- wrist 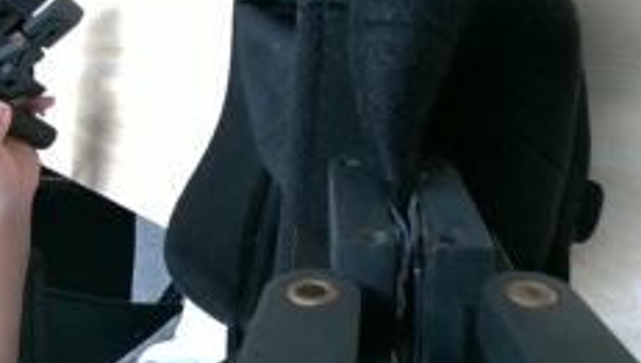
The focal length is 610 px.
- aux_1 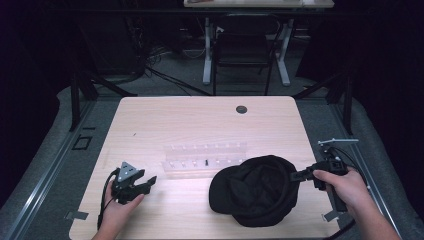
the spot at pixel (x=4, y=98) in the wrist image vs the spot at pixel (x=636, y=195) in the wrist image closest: The spot at pixel (x=636, y=195) in the wrist image
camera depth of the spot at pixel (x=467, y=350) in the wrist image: 81 mm
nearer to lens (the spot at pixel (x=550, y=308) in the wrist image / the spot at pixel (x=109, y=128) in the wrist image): The spot at pixel (x=550, y=308) in the wrist image
